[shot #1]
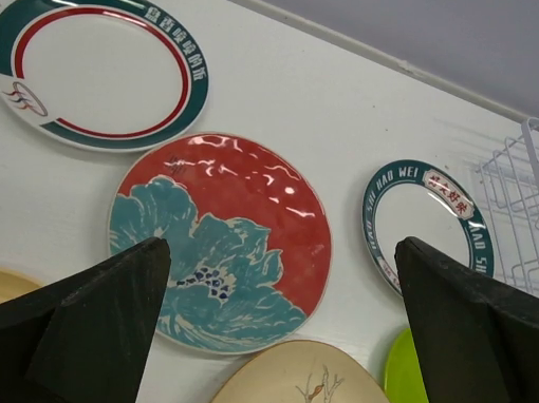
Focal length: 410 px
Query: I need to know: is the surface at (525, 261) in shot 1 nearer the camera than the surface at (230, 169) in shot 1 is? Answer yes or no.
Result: no
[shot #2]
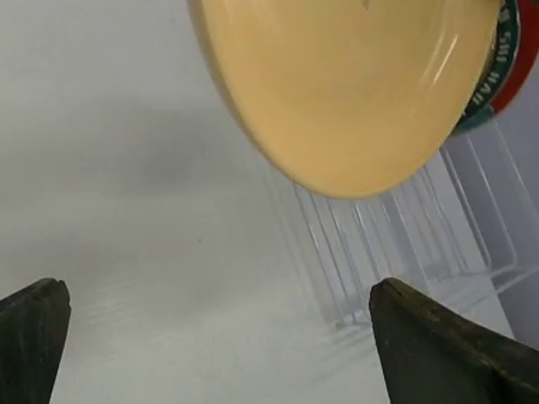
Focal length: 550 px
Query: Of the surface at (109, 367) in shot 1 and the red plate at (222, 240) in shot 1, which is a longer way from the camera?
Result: The red plate at (222, 240) in shot 1 is the farther one.
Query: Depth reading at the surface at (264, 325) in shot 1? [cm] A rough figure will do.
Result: 37cm.
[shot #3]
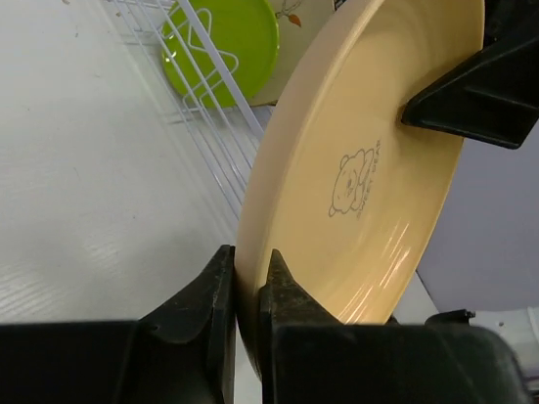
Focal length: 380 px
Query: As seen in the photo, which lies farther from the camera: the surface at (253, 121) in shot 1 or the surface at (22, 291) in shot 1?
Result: The surface at (253, 121) in shot 1, it's more distant.
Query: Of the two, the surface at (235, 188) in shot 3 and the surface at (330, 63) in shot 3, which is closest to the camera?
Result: Going with the surface at (330, 63) in shot 3.
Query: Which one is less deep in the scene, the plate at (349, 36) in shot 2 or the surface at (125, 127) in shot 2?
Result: That would be the plate at (349, 36) in shot 2.
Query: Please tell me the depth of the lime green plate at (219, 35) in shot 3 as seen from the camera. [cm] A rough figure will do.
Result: 46cm from the camera.
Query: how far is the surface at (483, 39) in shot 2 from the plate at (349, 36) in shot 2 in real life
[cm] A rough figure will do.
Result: Looks like 9cm.
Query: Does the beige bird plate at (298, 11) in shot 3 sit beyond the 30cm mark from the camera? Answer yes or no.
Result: yes
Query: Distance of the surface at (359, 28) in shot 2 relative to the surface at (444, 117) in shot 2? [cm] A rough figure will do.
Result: ~7cm
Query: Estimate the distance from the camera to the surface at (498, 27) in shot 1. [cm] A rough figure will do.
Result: Roughly 58cm.
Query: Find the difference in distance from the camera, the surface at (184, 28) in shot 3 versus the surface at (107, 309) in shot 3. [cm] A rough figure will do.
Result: It's 14cm deeper.
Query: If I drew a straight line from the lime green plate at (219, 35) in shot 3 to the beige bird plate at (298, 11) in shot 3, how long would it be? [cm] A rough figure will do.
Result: My estimate is 10cm.
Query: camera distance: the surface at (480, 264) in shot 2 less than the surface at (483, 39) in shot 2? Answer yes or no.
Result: no
